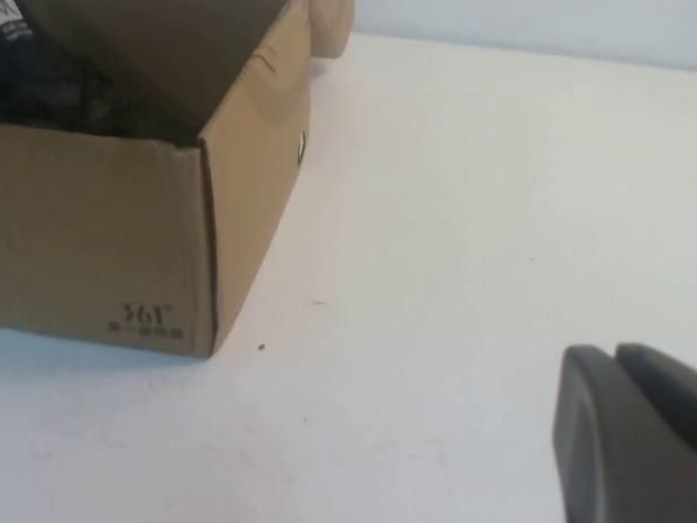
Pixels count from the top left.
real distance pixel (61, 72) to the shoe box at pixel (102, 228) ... 17.1 cm
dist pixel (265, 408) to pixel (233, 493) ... 4.7 cm
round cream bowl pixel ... Not found
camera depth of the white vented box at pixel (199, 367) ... No white vented box visible
